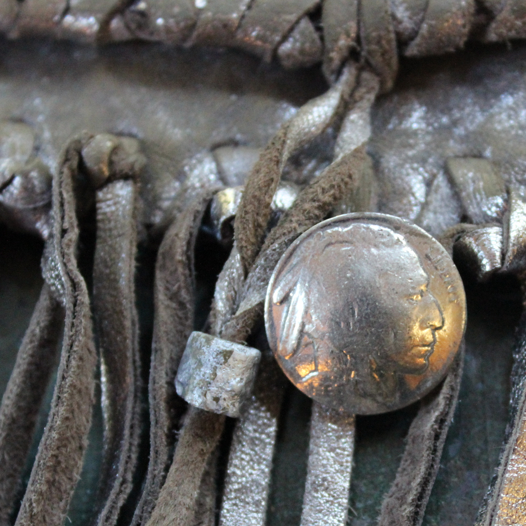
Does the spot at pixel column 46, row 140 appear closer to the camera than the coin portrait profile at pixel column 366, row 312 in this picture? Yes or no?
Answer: No
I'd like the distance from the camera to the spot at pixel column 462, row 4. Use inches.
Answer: Roughly 4.8 inches.
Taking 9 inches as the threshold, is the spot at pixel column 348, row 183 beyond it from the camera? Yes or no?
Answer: No
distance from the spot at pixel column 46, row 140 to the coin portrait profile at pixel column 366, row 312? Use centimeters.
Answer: Around 5.3 centimeters, point to point.
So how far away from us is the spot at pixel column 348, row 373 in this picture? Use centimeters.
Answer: Close to 10.9 centimeters.
